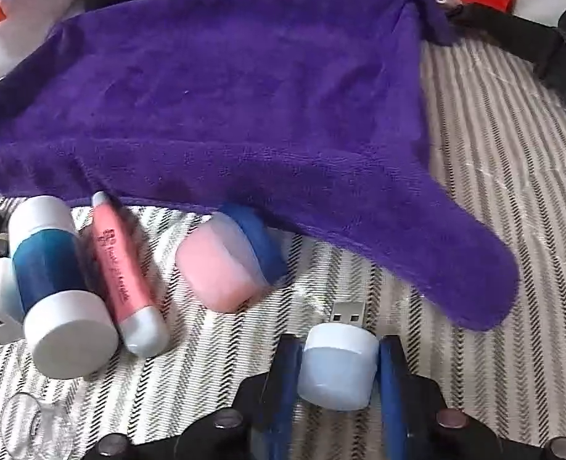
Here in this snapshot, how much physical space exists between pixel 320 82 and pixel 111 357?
0.181m

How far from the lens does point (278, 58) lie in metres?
0.239

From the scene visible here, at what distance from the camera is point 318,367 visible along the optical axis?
10.5 centimetres

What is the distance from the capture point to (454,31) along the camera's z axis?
24.2cm

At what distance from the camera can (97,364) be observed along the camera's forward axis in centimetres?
12.7

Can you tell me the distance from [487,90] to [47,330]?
26.6 cm

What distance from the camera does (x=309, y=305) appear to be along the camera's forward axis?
13.6 cm

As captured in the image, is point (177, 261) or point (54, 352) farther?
point (177, 261)

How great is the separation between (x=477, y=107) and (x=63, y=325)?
235 mm

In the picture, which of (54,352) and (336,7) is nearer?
(54,352)

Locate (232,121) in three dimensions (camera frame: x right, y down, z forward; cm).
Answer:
(-2.8, -5.9, 20.0)

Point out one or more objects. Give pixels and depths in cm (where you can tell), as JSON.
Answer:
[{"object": "pink tube", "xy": [124, 275], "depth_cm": 14.1}, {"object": "clear plastic cap", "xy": [41, 430]}, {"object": "pink-blue jar", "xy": [229, 263], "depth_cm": 13.1}, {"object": "small white USB night light", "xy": [338, 365], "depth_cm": 10.4}, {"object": "blue-white bottle", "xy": [50, 288], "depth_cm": 11.6}]

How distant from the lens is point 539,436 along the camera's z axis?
0.092 m

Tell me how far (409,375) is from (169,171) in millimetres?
114

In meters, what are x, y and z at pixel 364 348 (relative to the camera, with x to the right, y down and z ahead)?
(0.023, 0.035, 0.105)

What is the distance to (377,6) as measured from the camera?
0.781 ft

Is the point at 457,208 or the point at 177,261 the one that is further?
the point at 177,261

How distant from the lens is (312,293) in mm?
138
